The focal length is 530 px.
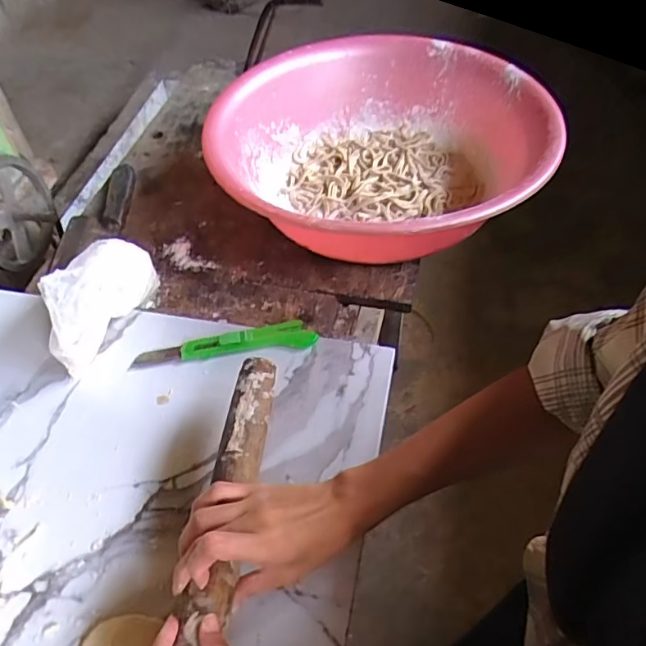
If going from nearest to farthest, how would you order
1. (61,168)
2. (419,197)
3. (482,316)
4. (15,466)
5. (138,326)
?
(15,466) < (138,326) < (419,197) < (482,316) < (61,168)

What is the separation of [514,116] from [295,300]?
0.37m

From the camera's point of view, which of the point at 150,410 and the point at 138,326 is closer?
the point at 150,410

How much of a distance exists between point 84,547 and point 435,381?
122.0cm

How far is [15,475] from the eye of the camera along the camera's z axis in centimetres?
48.7

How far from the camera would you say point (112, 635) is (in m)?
0.40

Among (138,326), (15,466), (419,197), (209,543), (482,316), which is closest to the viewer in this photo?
(209,543)

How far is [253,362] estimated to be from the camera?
0.47 m

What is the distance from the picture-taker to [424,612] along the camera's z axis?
46.33 inches

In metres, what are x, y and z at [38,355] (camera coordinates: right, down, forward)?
(-0.305, 0.035, 0.565)

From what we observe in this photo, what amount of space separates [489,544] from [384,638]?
0.31m

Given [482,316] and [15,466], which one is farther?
[482,316]

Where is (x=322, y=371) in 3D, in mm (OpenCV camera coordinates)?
(0, 49, 535)

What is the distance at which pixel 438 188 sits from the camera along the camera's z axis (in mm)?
695

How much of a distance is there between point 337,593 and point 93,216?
0.57 meters

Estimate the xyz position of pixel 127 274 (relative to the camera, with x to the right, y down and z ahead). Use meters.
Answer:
(-0.210, -0.052, 0.566)

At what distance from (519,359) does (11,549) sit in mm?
1542

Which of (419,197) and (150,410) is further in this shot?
(419,197)

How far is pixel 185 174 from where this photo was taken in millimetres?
758

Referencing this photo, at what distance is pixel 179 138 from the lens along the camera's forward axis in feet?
2.77

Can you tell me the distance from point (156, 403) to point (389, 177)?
1.376 feet

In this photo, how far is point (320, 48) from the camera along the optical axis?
739 millimetres

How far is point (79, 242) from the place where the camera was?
0.69 metres
